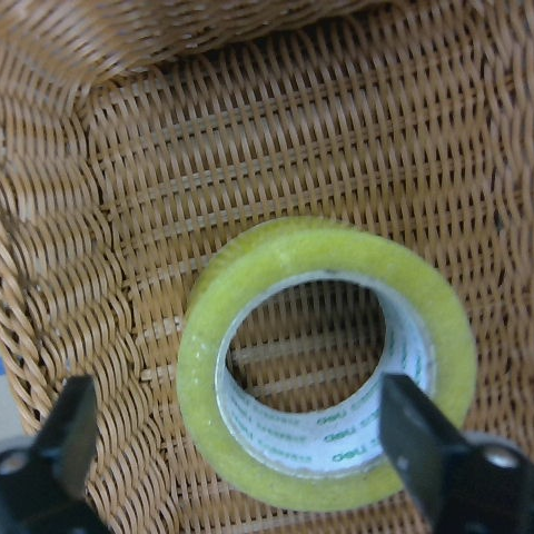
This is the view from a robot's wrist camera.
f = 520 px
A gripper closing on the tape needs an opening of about 11 centimeters.
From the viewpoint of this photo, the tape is 21 centimeters away.
